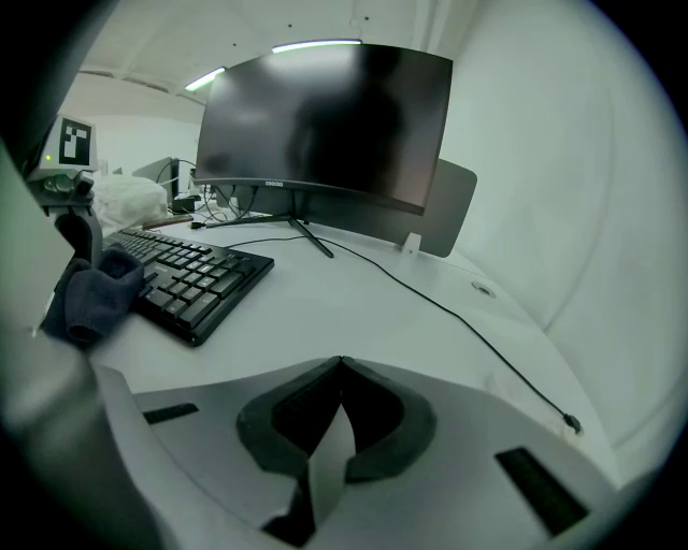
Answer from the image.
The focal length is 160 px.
Q: Estimate the distance that separates the spot at x=433, y=270 and the spot at x=463, y=332. [inches]
A: 8.3 in
Q: Estimate the distance that separates the spot at x=417, y=169 and the spot at x=239, y=240. [inches]
A: 14.2 in
Q: Estimate the distance that separates the spot at x=392, y=189 and the spot at x=233, y=364. [inches]
A: 13.0 in
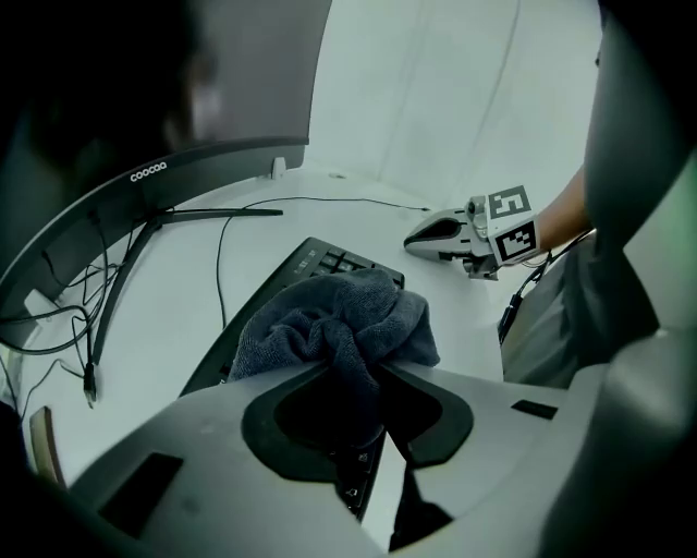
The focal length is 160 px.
Q: Estimate the distance that separates the cloth at x=327, y=323 and the keyboard at x=325, y=259. [inches]
A: 3.6 in
Q: Estimate the distance that separates the spot at x=323, y=132 and the spot at x=438, y=214. [inches]
A: 25.0 in
Q: Estimate the distance that separates the spot at x=416, y=133 and the spot at x=216, y=337. [inches]
A: 29.5 in
